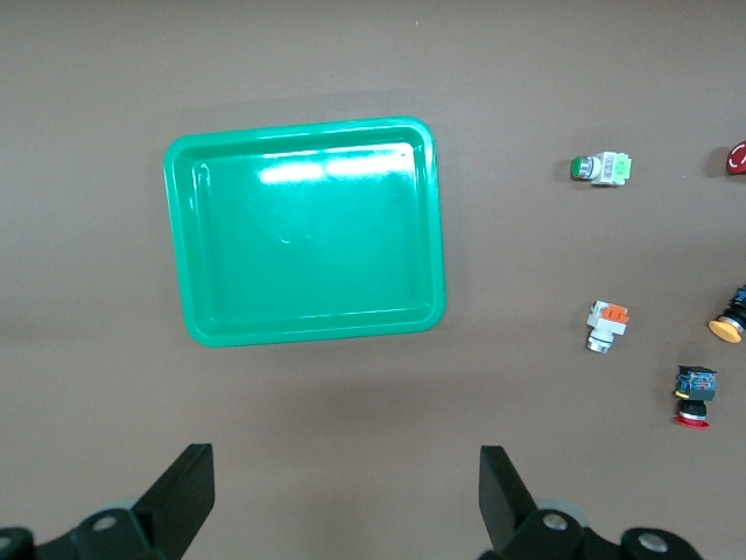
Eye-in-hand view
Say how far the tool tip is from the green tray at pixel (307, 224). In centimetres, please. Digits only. 44.9
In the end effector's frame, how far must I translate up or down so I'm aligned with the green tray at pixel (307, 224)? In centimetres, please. up 10.3
